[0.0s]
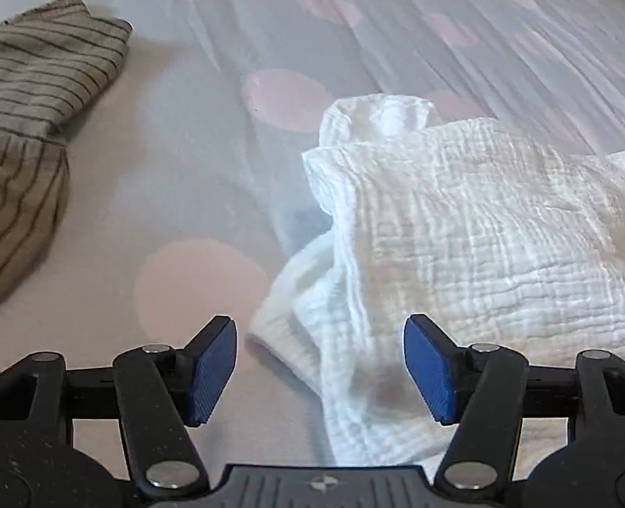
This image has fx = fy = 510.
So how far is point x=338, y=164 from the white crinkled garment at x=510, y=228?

93 millimetres

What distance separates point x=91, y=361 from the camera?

207 millimetres

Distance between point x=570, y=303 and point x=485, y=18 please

526 millimetres

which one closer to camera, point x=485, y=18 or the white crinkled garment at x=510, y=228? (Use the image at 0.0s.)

The white crinkled garment at x=510, y=228

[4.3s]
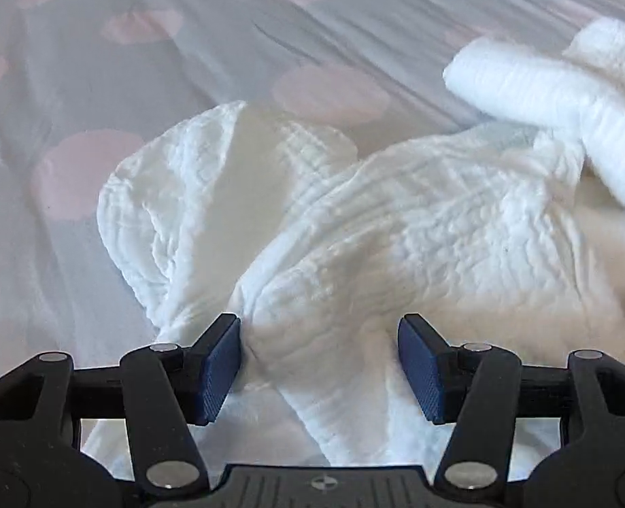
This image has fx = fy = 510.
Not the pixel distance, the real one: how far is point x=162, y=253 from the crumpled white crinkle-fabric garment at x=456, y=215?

110 millimetres

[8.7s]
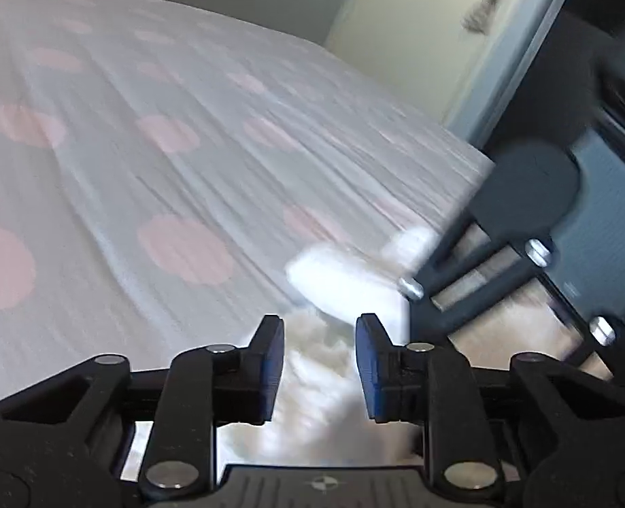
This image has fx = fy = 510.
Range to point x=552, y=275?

173 millimetres

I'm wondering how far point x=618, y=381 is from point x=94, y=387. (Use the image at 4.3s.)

101 millimetres

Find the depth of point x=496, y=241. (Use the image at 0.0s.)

237 millimetres

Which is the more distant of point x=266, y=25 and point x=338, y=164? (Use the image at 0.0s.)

Point x=266, y=25

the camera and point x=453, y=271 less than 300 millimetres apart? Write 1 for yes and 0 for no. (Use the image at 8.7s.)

1

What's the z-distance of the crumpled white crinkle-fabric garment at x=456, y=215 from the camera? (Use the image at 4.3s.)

172 millimetres

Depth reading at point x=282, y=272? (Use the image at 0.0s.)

248 millimetres

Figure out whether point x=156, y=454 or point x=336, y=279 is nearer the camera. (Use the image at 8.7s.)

Point x=156, y=454

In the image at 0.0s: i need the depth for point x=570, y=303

225 millimetres

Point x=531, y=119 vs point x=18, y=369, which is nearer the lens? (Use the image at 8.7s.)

Point x=18, y=369

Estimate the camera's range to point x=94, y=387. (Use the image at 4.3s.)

91 millimetres

